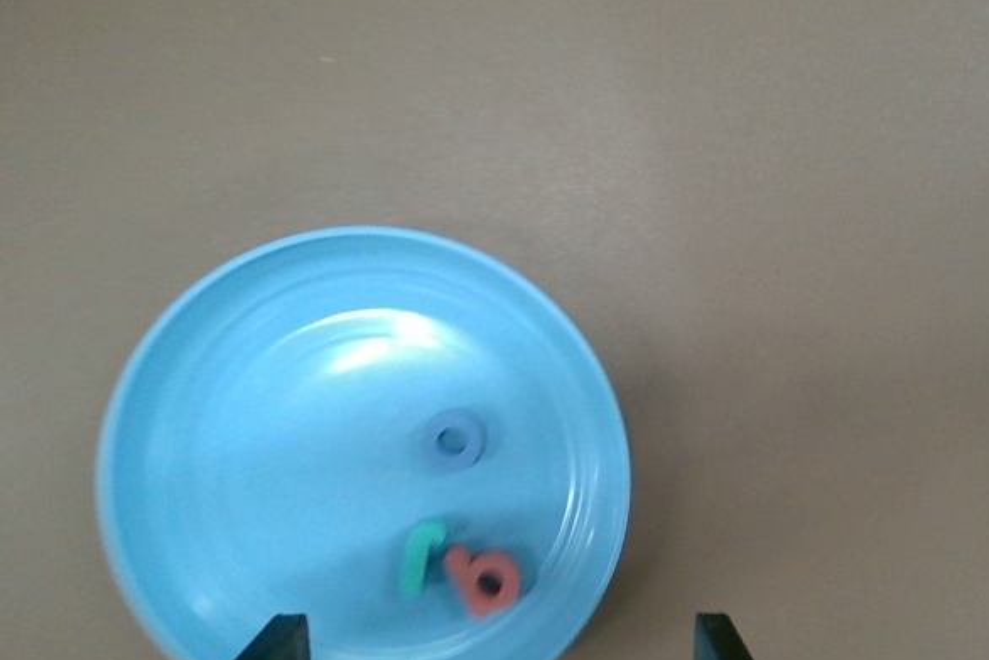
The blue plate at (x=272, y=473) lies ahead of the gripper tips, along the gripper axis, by 10.0 cm.
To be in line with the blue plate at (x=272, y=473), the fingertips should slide 10.0 cm left.
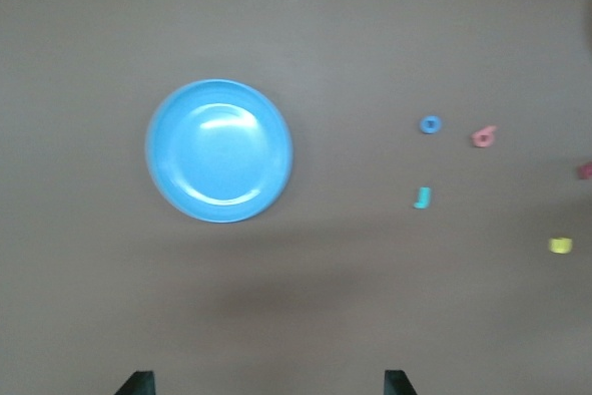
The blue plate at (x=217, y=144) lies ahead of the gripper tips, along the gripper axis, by 40.7 cm.
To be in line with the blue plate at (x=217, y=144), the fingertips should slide 10.2 cm left.
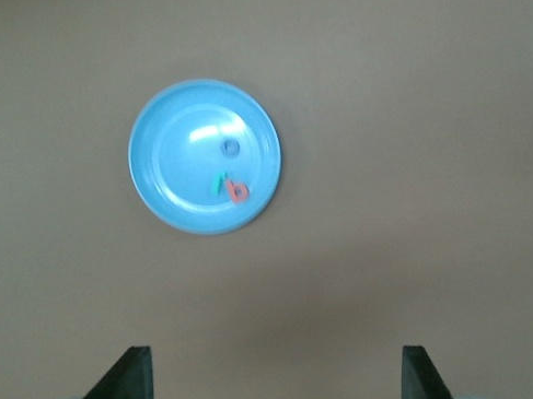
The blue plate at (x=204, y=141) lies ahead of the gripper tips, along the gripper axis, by 41.3 cm.
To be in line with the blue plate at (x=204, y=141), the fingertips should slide 12.6 cm left.
